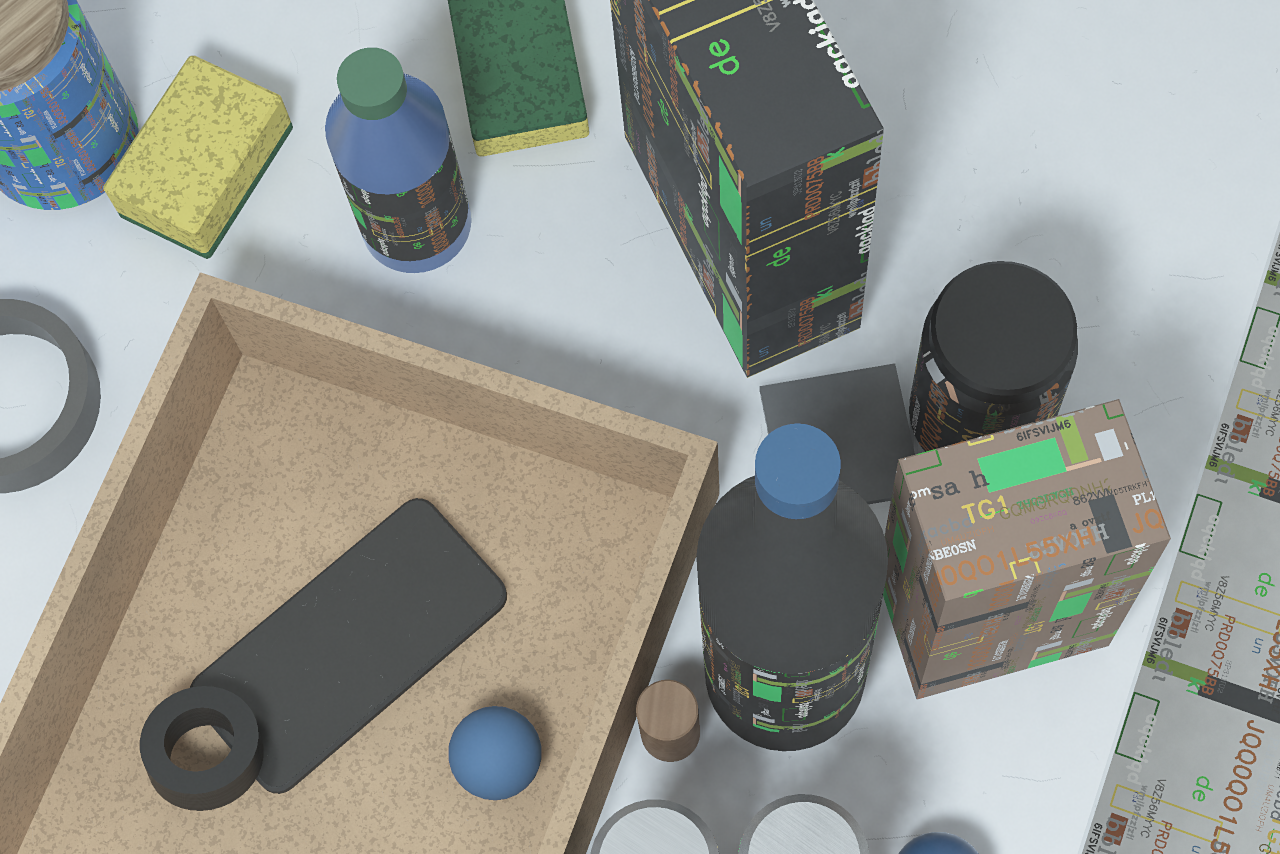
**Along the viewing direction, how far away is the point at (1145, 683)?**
195.4 centimetres

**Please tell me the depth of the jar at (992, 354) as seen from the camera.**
101.9 centimetres

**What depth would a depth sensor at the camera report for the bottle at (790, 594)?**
87.8 centimetres

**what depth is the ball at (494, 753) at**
103.8 centimetres

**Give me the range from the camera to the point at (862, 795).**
106.9 centimetres

